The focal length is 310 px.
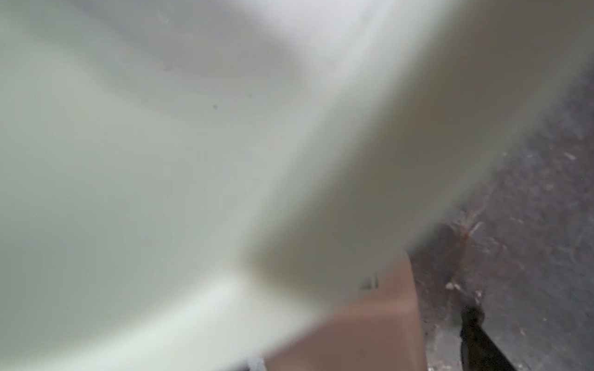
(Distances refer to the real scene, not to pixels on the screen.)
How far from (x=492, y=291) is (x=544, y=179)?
3.6cm

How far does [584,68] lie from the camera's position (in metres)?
0.06

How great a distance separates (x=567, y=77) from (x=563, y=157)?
0.02 meters

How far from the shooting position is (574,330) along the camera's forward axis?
8.6 centimetres

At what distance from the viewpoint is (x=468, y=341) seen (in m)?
0.08

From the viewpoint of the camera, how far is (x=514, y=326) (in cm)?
9.0

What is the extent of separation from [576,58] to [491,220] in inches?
1.66

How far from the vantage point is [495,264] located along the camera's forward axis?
8.4 cm

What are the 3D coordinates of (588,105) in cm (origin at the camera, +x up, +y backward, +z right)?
(1.8, -6.5, 7.1)

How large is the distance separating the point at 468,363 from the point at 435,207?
0.04 meters

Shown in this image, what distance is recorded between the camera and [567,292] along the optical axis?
0.08 meters

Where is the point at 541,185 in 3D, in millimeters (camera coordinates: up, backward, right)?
(0, -74, 66)

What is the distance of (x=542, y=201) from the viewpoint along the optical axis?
0.07 metres

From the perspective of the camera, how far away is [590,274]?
7.9 cm

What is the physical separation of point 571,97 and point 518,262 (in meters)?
0.04

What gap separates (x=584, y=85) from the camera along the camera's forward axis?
0.210 feet

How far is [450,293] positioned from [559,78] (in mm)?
63

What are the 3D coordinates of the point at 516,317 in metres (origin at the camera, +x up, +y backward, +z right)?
(-0.039, -0.089, 0.070)
